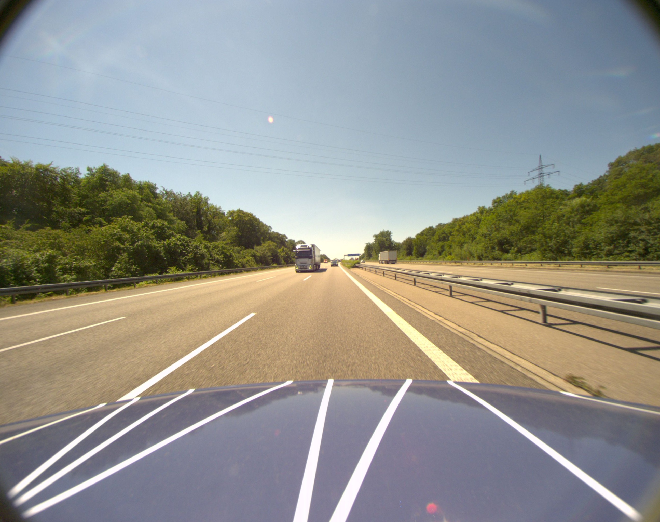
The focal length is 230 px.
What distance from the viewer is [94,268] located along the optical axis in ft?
59.3

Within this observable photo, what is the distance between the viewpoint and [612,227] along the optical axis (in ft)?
67.2

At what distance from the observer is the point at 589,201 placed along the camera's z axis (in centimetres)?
2864

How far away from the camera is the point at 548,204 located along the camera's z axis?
34595 mm

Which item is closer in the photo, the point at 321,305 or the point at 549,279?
the point at 321,305

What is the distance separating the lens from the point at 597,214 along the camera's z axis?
2544 cm

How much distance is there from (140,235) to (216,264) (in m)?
10.5

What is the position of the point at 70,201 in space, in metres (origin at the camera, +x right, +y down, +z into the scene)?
(-38.04, -8.99, 33.75)

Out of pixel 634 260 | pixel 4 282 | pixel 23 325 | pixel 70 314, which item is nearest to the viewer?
pixel 23 325

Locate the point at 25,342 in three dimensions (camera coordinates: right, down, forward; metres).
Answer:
(-6.86, 1.77, 5.19)

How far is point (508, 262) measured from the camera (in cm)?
2958

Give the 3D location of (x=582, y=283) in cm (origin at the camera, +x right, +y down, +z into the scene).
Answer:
(1359, 105, 1252)

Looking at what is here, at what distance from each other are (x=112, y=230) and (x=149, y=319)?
20049 mm

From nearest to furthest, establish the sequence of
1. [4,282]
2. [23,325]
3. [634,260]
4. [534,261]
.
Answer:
[23,325] < [4,282] < [634,260] < [534,261]

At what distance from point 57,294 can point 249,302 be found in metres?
13.1

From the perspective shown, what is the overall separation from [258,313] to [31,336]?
5.32 m

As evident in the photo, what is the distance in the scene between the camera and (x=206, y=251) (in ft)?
102

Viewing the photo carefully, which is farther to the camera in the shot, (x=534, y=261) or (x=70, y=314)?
(x=534, y=261)

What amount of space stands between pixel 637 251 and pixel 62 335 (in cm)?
3430

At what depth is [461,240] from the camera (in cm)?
4725

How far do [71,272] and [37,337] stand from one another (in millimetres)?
14611

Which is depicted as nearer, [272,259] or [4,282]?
[4,282]

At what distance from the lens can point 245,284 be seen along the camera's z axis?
17.2 meters
